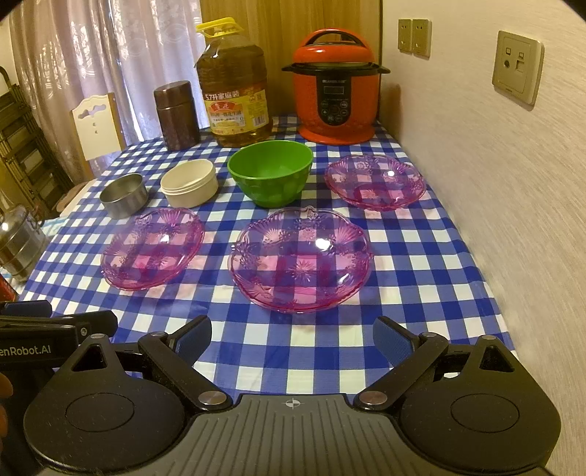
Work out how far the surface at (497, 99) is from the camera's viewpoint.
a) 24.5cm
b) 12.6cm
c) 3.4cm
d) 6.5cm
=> a
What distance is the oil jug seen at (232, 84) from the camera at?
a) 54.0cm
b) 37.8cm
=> a
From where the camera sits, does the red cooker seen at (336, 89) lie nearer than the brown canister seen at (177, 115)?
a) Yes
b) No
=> a
